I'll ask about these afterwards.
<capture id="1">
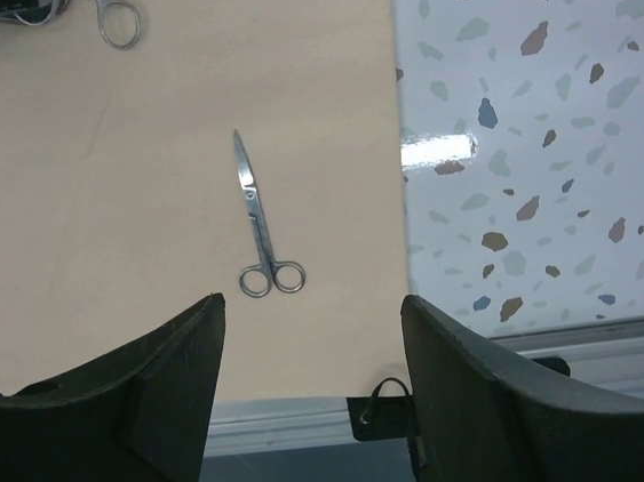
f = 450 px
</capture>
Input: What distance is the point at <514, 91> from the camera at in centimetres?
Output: 31
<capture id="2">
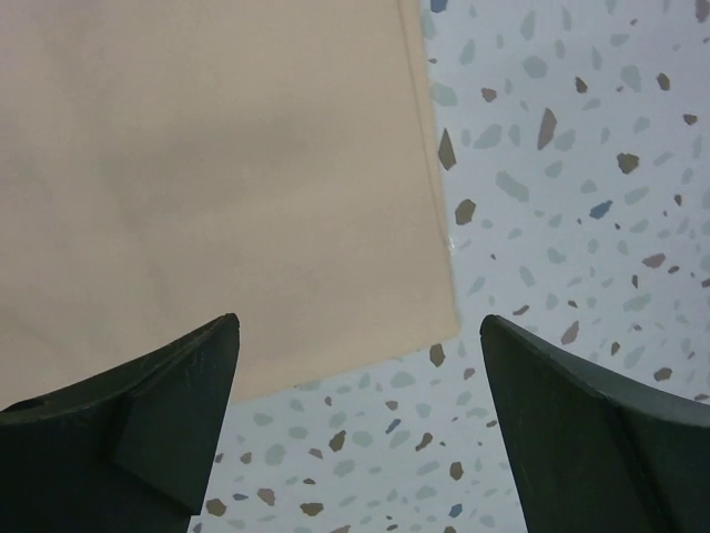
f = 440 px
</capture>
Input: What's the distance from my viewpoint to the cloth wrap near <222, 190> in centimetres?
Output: 27
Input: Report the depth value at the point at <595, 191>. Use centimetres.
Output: 33
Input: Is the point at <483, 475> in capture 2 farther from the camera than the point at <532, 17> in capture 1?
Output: yes
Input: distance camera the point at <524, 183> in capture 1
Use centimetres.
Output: 34
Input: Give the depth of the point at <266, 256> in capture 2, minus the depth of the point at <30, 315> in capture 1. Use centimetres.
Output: -9
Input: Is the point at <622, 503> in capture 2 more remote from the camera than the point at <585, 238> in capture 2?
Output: no
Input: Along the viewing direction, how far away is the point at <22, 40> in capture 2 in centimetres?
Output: 23
